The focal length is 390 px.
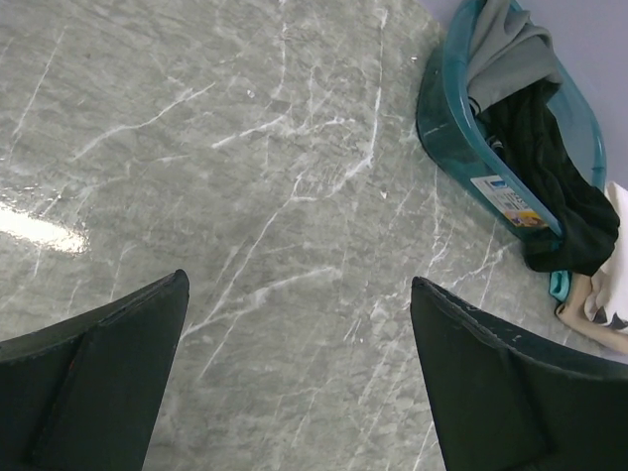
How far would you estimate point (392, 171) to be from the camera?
0.443m

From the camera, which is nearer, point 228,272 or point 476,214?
point 228,272

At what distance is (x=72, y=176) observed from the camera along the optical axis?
0.855 ft

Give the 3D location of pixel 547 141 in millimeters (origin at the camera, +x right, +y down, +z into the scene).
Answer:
(318, -129, 526)

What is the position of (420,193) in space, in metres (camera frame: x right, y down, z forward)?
(0.127, -0.050, 0.467)

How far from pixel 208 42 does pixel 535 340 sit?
340 millimetres

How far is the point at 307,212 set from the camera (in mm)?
368

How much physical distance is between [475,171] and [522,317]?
251 mm

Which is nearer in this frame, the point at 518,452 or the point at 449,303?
the point at 518,452

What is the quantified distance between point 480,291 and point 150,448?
0.422 metres

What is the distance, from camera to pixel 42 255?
0.245m

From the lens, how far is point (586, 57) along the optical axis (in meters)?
0.533

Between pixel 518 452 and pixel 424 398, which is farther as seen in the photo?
pixel 424 398

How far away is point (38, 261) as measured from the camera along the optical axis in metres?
0.243

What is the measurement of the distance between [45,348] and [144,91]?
0.267m

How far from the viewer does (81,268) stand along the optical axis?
0.841 feet

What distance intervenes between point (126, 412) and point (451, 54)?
439 millimetres

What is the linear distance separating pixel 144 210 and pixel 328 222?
170 mm

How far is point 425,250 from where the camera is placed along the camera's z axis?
0.458m

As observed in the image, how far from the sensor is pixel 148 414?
0.379 feet

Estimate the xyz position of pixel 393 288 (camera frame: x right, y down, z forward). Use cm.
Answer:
(8.6, 5.7, 42.0)

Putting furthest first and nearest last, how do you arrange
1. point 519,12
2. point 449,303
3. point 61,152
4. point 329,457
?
1. point 519,12
2. point 329,457
3. point 61,152
4. point 449,303

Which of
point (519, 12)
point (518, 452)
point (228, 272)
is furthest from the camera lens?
point (519, 12)
